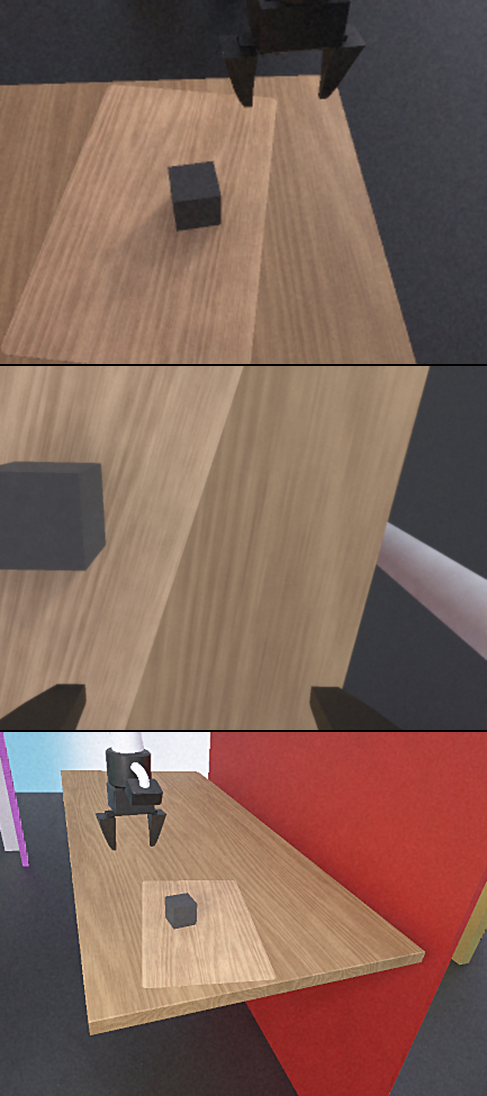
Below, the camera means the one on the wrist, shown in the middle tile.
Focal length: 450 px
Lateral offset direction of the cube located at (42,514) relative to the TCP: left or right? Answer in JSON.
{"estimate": "left"}

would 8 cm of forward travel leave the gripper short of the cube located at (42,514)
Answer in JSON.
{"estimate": true}

